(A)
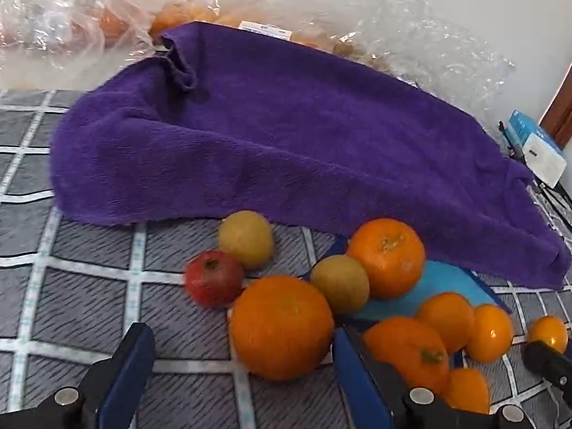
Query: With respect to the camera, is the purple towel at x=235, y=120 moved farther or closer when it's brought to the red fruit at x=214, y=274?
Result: closer
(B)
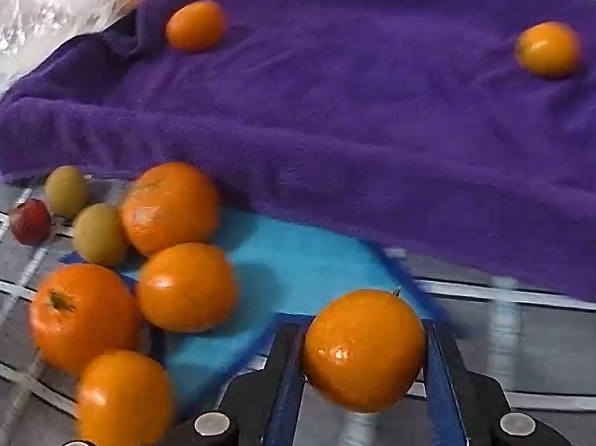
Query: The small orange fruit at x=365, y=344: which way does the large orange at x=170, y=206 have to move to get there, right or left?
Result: right
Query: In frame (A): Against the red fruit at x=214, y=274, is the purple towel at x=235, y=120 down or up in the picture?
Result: up
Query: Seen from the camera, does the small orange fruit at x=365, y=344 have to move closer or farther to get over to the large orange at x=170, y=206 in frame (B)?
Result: farther
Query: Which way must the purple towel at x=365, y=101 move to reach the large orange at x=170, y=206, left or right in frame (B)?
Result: left
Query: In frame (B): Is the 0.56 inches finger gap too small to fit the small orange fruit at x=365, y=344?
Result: Yes
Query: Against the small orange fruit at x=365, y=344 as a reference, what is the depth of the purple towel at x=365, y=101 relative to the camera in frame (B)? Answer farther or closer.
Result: farther
